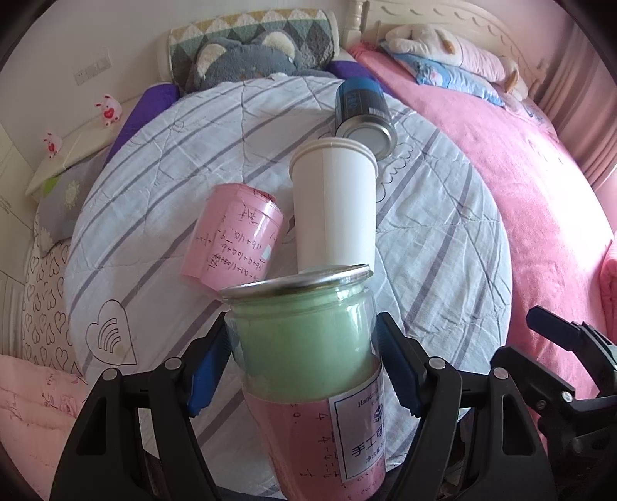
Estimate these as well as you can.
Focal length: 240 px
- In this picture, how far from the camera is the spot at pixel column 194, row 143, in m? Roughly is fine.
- 0.26 m
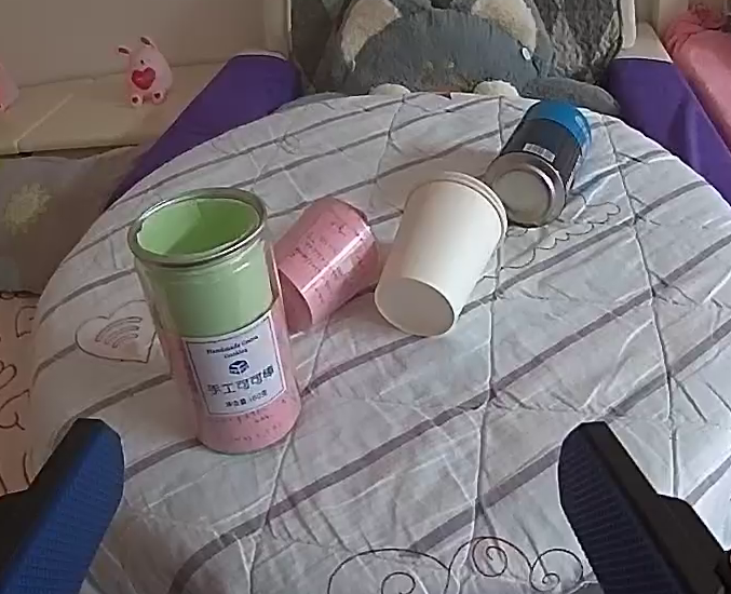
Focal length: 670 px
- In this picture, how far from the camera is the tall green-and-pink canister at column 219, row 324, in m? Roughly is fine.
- 0.31 m
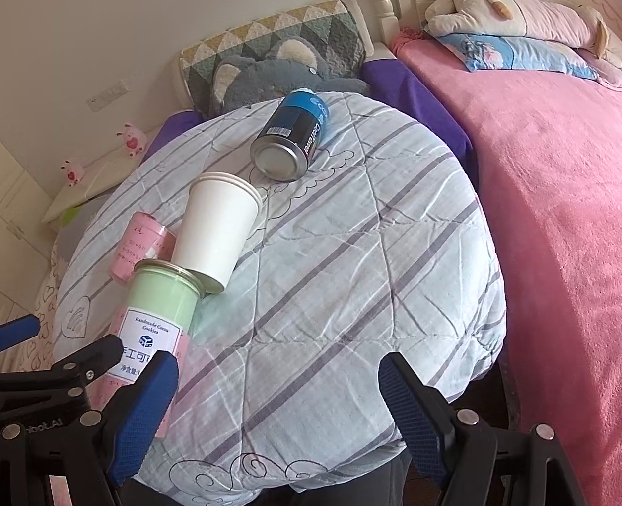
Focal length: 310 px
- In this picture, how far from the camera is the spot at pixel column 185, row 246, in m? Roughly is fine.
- 0.24 m
